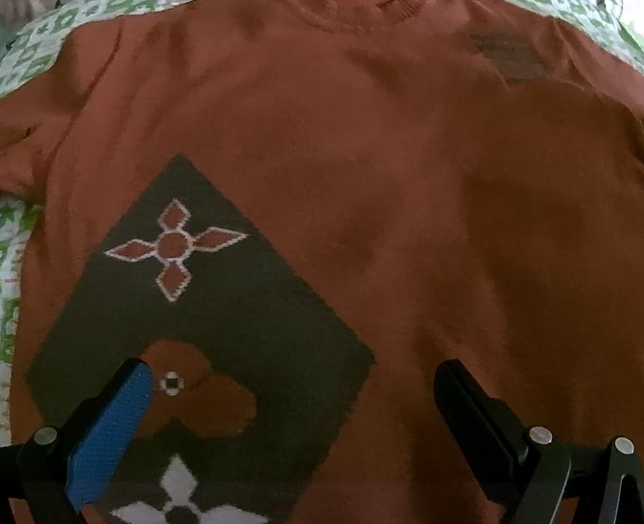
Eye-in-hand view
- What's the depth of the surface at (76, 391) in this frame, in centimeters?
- 13.2 cm.
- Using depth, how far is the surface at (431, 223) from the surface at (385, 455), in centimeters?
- 12.3 cm.
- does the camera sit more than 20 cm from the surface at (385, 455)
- No.
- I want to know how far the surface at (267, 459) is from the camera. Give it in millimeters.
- 131 mm.
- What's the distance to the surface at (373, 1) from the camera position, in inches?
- 9.8 in.
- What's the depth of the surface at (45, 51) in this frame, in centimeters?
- 23.0 cm.
